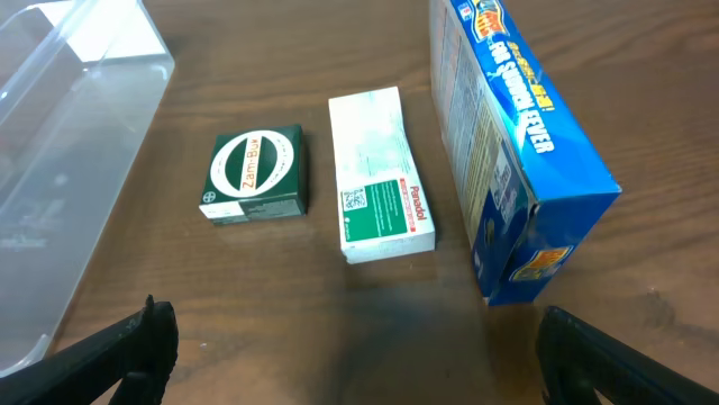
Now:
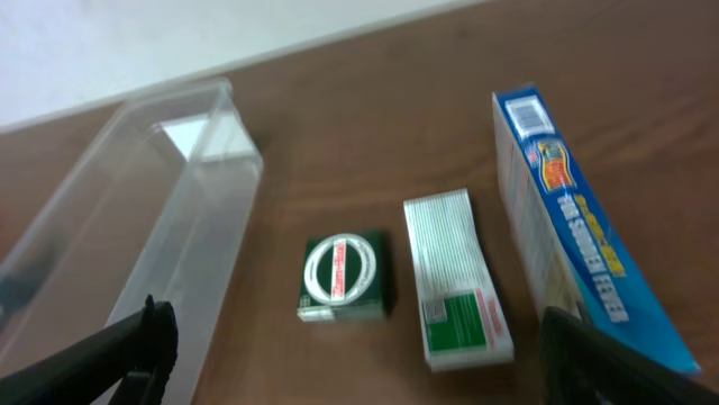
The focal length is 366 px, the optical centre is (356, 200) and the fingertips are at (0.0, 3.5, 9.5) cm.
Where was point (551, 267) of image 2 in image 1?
[477, 125]
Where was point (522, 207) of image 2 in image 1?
[453, 83]
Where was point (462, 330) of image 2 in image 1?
[382, 217]
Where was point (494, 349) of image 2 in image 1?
[416, 232]
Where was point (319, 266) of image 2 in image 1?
[229, 159]
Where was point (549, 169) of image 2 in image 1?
[482, 19]
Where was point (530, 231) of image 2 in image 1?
[459, 104]
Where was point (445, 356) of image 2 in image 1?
[362, 243]
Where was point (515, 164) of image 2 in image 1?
[447, 34]
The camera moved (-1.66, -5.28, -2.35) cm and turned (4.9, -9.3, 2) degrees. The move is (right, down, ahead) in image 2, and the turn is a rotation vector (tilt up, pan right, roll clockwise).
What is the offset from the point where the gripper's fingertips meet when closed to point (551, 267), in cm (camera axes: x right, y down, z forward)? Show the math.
In image 1: (477, 125)
Lens distortion: small
With the camera's turn undone = (477, 125) rotated by (-4.9, 9.3, -2) degrees = (542, 148)
Disparity in y = 148 - 267 = -119 px
Pixels from centre = 148 - 200 = -52 px
Depth = (focal length * move down - pixels from centre * move ahead) / disparity = (366 * (-5.28) - (-52) * (-2.35)) / (-119) = (-1932.48 - 122.2) / (-119) = -2054.68 / (-119) = 17.3 cm
Right of the camera = (x - centre x) * depth / focal length = (551 - 356) * 17.3 / 366 = 9.2 cm
Down from the camera = (y - centre y) * depth / focal length = (267 - 200) * 17.3 / 366 = 3.2 cm
Offset = (right, down, depth) - fingertips = (9.2, 3.2, 17.3) - (0.0, 3.5, 9.5) = (9.2, -0.3, 7.8) cm
Between the fingers? no
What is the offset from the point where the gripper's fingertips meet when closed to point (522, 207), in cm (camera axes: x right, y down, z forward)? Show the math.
In image 1: (453, 83)
Lens distortion: small
With the camera's turn undone = (453, 83) rotated by (-4.9, 9.3, -2) degrees = (513, 107)
Disparity in y = 107 - 207 = -100 px
Pixels from centre = 107 - 200 = -93 px
Depth = (focal length * move down - pixels from centre * move ahead) / disparity = (366 * (-5.28) - (-93) * (-2.35)) / (-100) = (-1932.48 - 218.55) / (-100) = -2151.03 / (-100) = 21.5 cm
Right of the camera = (x - centre x) * depth / focal length = (522 - 356) * 21.5 / 366 = 9.8 cm
Down from the camera = (y - centre y) * depth / focal length = (207 - 200) * 21.5 / 366 = 0.4 cm
Offset = (right, down, depth) - fingertips = (9.8, 0.4, 21.5) - (0.0, 3.5, 9.5) = (9.8, -3.1, 12.0) cm
Between the fingers? no
